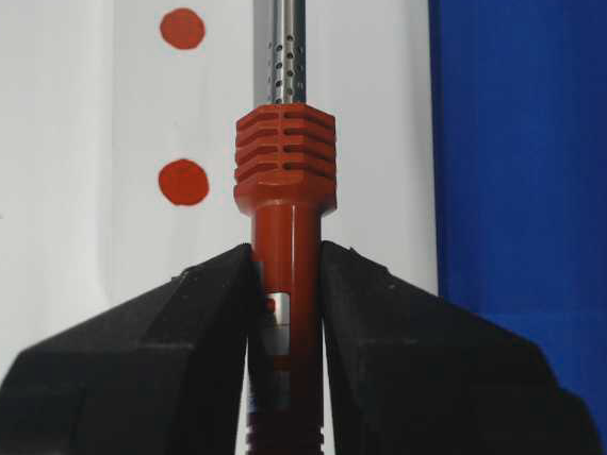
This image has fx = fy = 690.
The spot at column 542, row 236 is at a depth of 12.7 in.
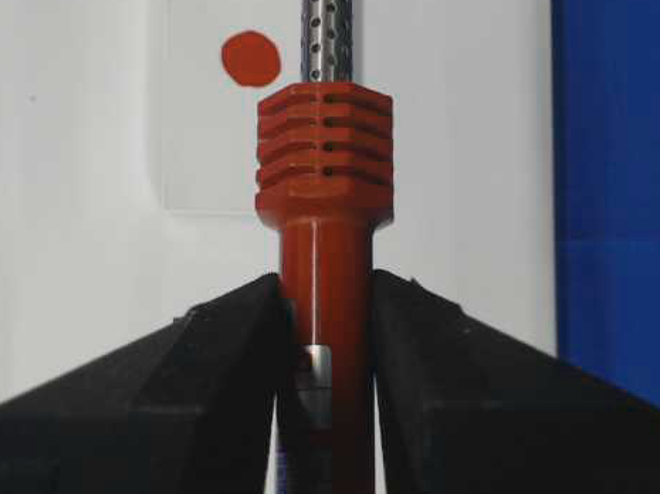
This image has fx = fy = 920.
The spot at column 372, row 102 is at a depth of 6.2 in.
